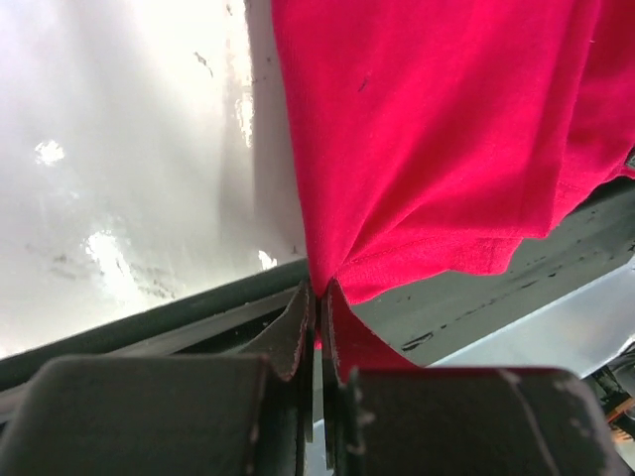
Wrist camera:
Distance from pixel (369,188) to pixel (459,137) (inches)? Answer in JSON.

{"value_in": 1.6}

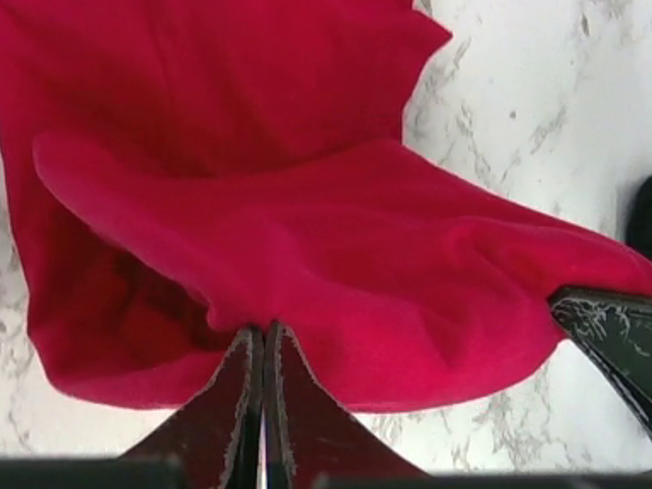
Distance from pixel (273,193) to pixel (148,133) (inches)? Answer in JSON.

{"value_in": 2.6}

